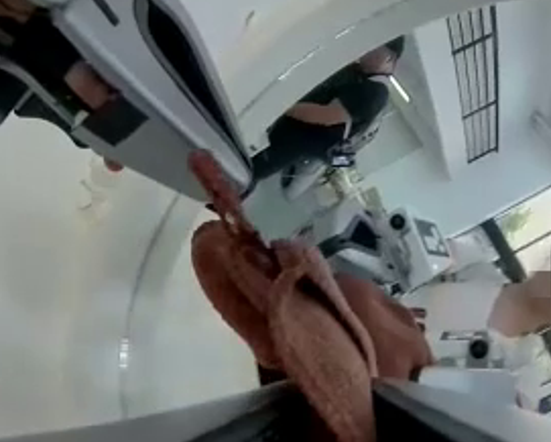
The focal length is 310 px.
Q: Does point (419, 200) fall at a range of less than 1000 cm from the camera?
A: yes
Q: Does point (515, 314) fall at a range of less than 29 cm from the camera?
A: no
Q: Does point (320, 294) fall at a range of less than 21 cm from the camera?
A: yes
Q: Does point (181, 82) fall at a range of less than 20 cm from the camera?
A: yes
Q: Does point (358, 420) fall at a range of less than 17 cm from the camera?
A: yes
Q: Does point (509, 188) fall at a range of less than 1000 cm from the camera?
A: yes
